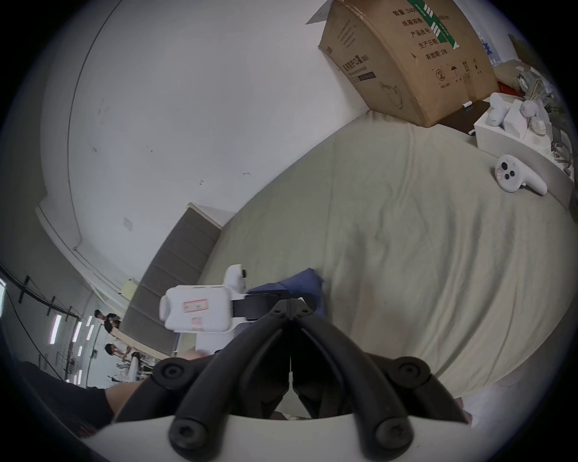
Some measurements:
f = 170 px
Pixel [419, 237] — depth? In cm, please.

The depth is 24.0 centimetres.

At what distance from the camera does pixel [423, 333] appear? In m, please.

I'd say 0.154 metres.

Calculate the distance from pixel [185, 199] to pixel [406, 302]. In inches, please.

~64.7 inches

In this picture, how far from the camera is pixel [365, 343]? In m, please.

Approximately 0.204 metres.

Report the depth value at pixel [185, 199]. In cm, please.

Close to 135.1 centimetres.

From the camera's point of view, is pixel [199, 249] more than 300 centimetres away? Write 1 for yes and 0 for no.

0

